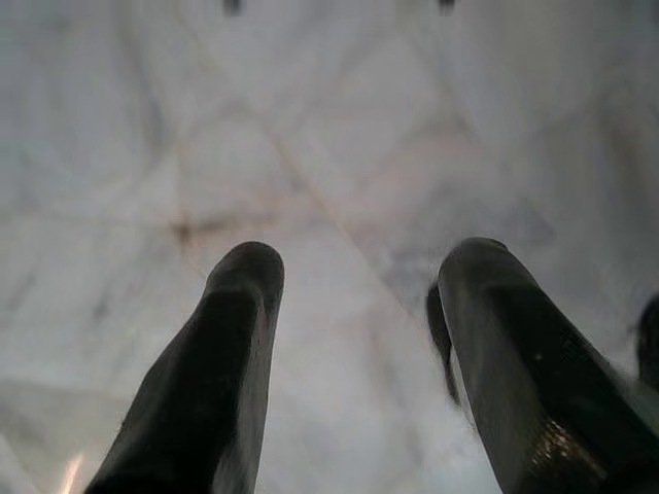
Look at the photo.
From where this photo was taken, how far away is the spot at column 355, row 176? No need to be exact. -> The camera is separated from the spot at column 355, row 176 by 64 centimeters.
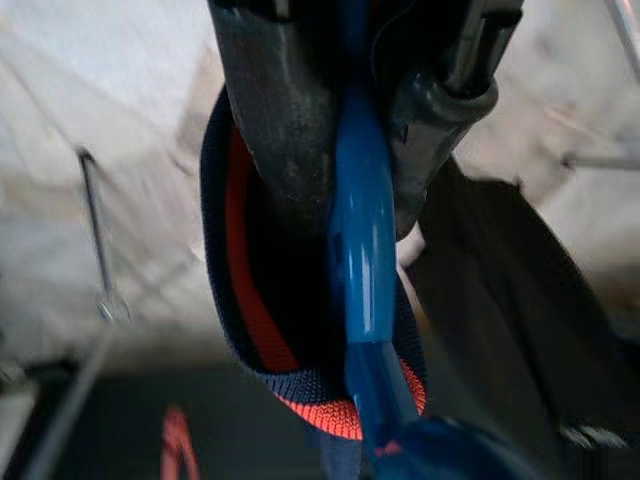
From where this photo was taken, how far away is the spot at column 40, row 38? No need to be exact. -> The camera is separated from the spot at column 40, row 38 by 74 centimeters.
